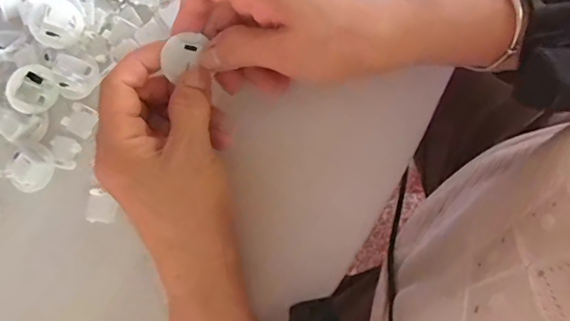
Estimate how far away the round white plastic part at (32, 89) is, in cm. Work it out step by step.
Edges: (4, 91), (59, 91)
True span ≈ 3.7 cm
Apparent span = 59 - 4 = 55 px
Focal length ≈ 470 px
Depth = focal length * true span / apparent span = 470 * 3.7 / 55 = 31.6 cm
